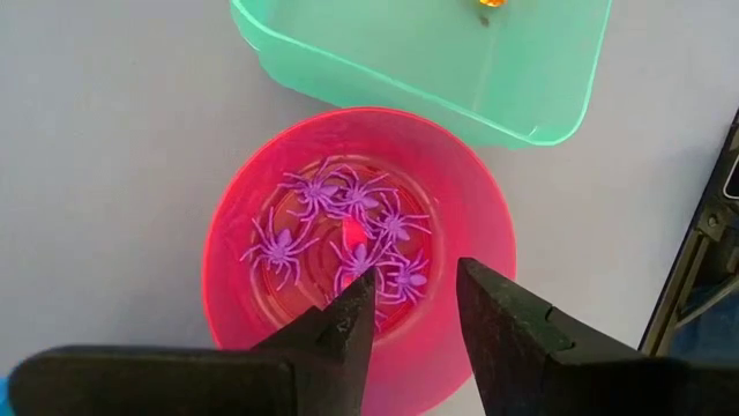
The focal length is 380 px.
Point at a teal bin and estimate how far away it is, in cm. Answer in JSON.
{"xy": [470, 64], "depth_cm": 19.5}
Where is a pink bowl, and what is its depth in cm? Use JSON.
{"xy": [419, 363], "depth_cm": 16.4}
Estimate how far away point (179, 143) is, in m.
0.157
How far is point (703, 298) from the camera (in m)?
0.248
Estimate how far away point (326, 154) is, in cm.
16.2
